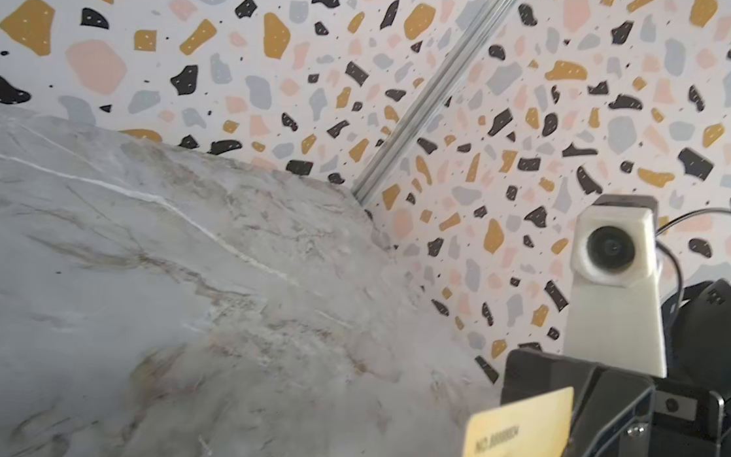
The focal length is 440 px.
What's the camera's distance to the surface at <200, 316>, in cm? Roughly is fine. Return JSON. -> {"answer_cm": 48}
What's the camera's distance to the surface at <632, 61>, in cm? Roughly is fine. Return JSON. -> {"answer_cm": 68}
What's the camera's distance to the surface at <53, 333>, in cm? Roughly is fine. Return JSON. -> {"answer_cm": 39}
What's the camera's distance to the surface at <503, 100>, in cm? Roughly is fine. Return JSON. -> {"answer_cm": 82}
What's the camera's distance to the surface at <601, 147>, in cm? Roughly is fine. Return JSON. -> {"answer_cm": 70}
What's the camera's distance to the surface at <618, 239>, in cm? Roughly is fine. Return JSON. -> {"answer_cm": 19}
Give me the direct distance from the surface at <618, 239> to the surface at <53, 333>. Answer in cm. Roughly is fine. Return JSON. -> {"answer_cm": 40}
